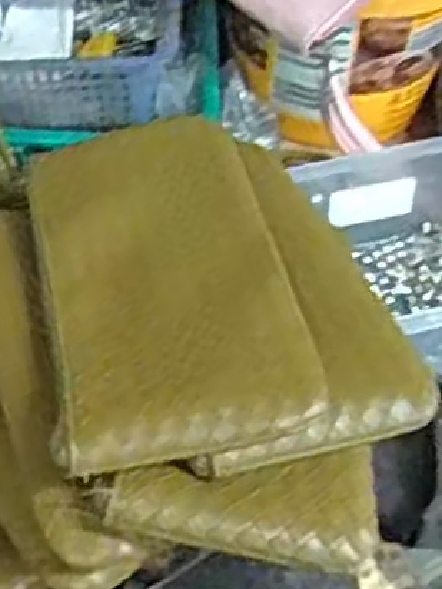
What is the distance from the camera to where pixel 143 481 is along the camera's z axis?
39.7 centimetres

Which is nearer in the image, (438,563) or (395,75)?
(438,563)

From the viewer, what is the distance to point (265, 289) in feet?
1.494

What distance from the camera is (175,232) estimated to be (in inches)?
19.02

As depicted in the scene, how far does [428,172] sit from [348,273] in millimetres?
245

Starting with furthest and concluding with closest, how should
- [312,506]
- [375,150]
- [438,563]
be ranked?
[375,150] > [438,563] > [312,506]

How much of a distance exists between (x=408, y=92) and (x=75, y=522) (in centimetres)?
45.3

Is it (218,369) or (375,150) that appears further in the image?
(375,150)

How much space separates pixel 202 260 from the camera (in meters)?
0.472

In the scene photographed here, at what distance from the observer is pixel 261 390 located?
16.09 inches

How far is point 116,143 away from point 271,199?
0.085 m

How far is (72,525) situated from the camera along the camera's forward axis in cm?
40.2

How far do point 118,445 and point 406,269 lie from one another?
0.313 metres

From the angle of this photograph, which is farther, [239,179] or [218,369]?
[239,179]

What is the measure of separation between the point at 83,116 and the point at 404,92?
24.8 centimetres

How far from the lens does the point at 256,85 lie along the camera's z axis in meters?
0.731

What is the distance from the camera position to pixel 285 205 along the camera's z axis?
505 millimetres

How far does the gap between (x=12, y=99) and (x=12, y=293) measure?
7.16 inches

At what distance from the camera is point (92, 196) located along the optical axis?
1.626 feet

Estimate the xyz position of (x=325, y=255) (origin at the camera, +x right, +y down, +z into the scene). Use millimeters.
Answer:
(50, -19, 489)

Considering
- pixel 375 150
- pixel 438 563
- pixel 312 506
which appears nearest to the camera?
pixel 312 506

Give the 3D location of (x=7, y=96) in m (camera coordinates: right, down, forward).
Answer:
(-0.133, -0.124, 0.612)

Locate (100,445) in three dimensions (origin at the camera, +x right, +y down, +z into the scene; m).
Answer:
(-0.046, 0.058, 0.389)
